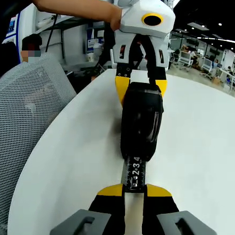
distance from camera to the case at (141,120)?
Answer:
12.0 cm.
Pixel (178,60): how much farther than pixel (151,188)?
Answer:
320.6 cm.
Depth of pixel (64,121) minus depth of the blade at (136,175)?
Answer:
10.0 cm.
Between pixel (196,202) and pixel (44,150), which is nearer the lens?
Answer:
Pixel (196,202).
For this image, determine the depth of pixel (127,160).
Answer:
14.2 cm.
